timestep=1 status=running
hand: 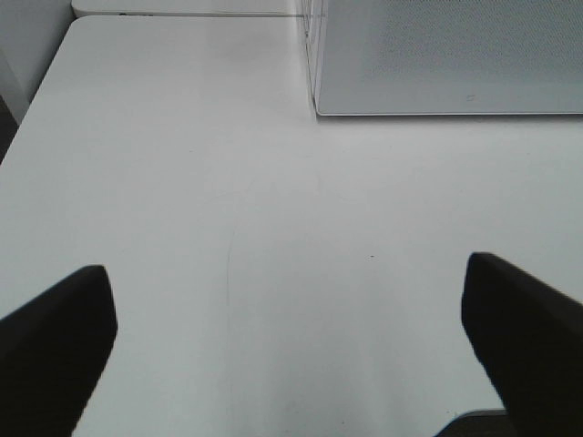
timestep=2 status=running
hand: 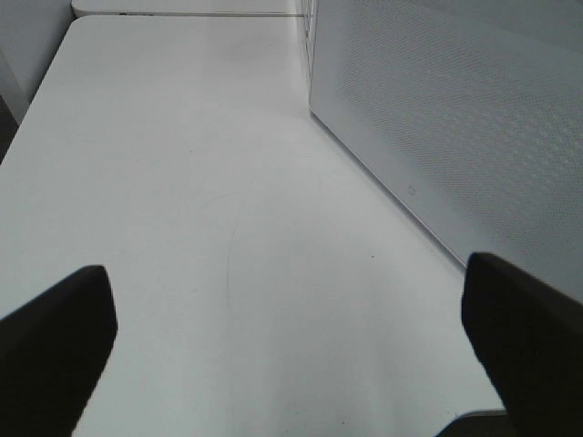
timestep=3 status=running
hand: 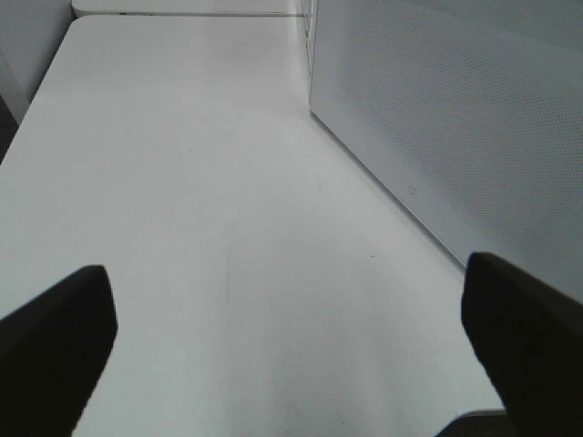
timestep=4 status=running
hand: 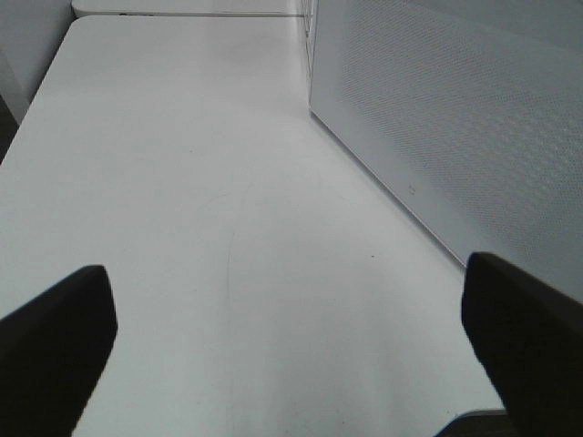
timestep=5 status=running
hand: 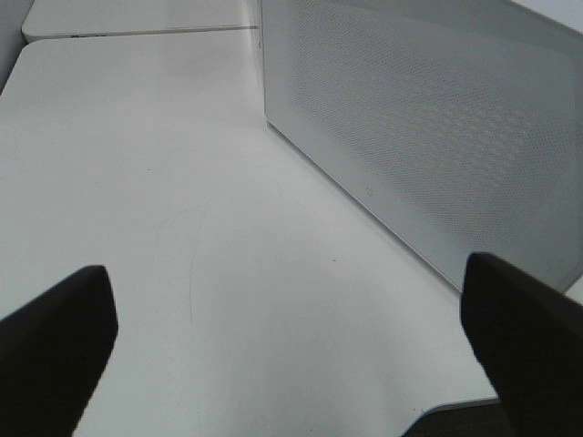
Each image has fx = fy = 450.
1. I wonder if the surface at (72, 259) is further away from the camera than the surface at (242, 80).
No
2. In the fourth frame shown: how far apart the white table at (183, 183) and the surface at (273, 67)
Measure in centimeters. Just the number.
24.5
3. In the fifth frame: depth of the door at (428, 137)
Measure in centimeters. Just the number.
34.5
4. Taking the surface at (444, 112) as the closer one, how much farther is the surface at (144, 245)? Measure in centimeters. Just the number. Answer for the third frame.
6.8
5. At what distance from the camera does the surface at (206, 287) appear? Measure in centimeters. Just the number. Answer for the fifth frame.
41.4
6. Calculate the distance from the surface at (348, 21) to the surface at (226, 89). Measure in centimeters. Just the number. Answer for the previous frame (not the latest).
21.9
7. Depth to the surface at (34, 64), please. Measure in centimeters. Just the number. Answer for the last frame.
65.4
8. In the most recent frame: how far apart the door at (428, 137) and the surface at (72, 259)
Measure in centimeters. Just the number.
34.4
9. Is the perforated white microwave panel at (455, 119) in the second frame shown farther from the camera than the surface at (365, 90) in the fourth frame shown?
No
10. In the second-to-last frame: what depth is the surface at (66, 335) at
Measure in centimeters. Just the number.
9.7
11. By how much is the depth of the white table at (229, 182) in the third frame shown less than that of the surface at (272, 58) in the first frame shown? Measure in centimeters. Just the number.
16.3
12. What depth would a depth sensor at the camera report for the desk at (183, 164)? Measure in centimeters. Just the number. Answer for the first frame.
51.1
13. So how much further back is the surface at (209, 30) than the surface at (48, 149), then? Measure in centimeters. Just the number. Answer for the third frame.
18.1
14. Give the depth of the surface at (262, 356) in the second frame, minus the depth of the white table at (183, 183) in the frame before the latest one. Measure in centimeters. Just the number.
-12.3
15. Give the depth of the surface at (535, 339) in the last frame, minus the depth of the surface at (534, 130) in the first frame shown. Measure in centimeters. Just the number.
-46.5
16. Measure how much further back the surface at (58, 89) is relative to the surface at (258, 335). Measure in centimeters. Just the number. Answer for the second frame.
21.7
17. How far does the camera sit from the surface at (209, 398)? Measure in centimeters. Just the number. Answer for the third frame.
34.6
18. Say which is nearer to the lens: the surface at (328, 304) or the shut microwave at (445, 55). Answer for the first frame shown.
surface at (328, 304)
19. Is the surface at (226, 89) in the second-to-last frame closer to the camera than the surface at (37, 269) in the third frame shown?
No
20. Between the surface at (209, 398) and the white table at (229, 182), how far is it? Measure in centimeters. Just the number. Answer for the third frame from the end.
22.5
